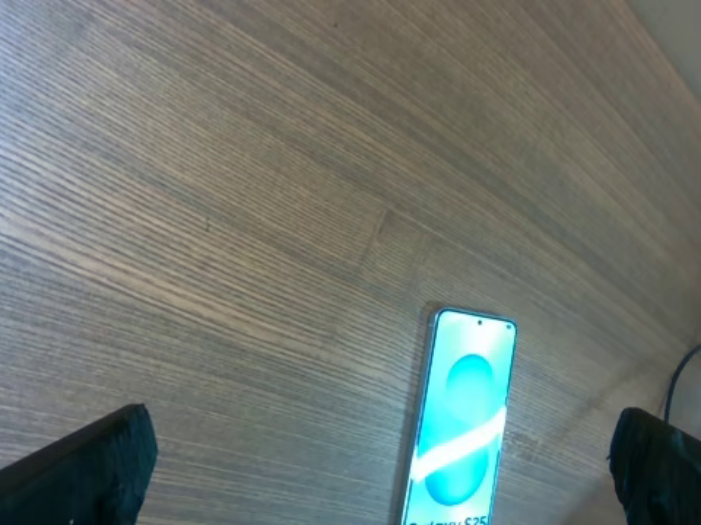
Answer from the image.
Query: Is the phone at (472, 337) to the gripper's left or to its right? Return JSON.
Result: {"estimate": "right"}
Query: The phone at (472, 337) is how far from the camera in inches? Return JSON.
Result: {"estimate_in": 11.8}
